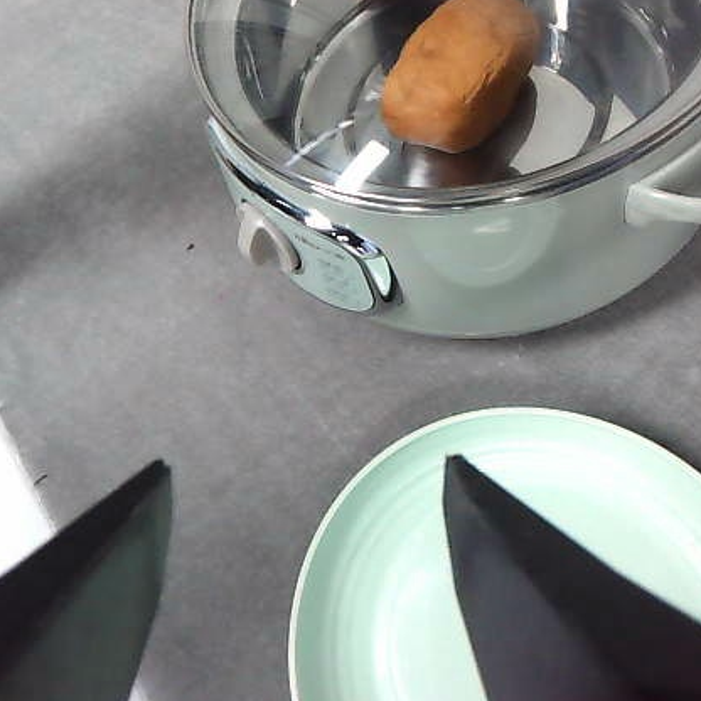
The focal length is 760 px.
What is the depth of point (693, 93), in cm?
27.2
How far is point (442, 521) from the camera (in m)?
0.35
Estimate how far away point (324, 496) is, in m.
0.38
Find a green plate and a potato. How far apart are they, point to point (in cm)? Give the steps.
Green plate: at (378, 632), depth ≈ 34.0 cm
Potato: at (455, 76), depth ≈ 34.7 cm
Gap across the image ≈ 25.2 cm
Depth gap = 34.7 − 34.0 = 0.7 cm
Total distance = √(gap across the image² + depth gap²) = √(25.2² + 0.7²) = 25.2 cm
